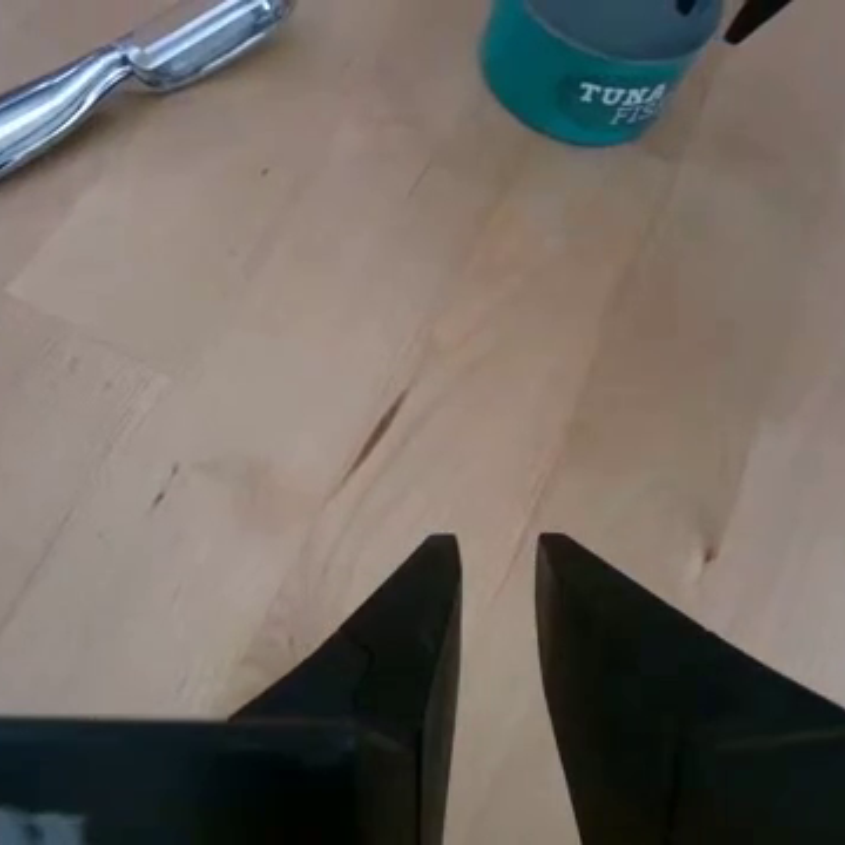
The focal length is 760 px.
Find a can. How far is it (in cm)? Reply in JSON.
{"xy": [590, 69], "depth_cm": 20.7}
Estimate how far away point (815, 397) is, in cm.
21.3
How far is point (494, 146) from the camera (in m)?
0.226
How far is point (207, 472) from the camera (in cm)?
17.7
